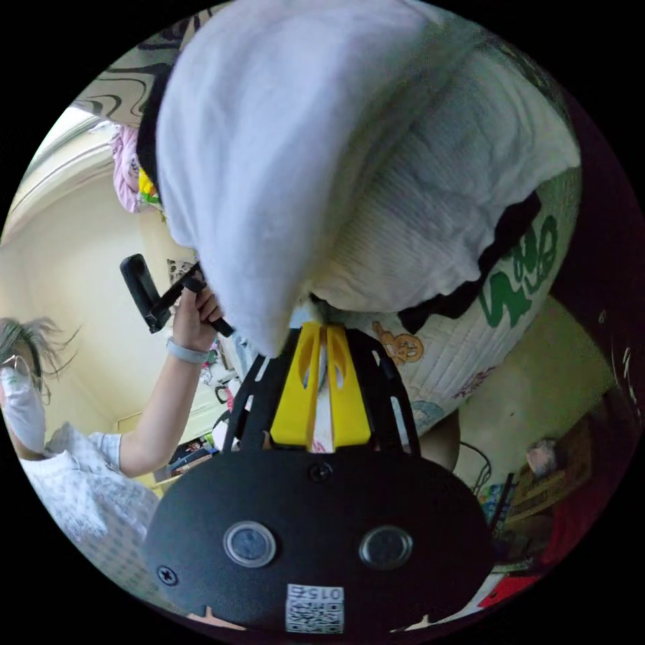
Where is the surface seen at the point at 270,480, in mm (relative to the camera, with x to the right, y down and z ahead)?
(-15, 43, 42)

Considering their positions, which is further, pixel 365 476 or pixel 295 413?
pixel 295 413

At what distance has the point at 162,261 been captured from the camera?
1.50 m

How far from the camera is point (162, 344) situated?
203.6 centimetres

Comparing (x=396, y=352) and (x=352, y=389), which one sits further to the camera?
(x=396, y=352)

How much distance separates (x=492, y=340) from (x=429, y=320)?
0.224ft

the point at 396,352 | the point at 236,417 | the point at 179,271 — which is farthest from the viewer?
the point at 179,271

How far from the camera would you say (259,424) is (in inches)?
2.46

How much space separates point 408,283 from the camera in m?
0.09

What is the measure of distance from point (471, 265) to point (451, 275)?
0.036 feet

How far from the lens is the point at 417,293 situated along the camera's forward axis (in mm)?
95

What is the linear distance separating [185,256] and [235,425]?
2.23 metres

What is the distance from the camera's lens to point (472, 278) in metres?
0.07

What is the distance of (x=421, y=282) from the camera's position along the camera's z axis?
86mm

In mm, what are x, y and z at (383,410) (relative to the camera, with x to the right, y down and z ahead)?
(22, 32, 68)

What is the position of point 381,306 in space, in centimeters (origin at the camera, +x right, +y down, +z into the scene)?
(3.3, -1.2, 10.8)

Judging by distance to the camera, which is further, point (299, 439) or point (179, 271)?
point (179, 271)

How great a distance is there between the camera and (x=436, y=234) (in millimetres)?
66

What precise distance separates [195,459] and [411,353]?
3215 millimetres

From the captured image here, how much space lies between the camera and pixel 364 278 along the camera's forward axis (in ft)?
0.29

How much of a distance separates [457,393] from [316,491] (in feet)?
0.72

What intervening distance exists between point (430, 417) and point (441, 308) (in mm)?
181

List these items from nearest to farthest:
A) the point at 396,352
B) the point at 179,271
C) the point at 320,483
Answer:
the point at 320,483
the point at 396,352
the point at 179,271
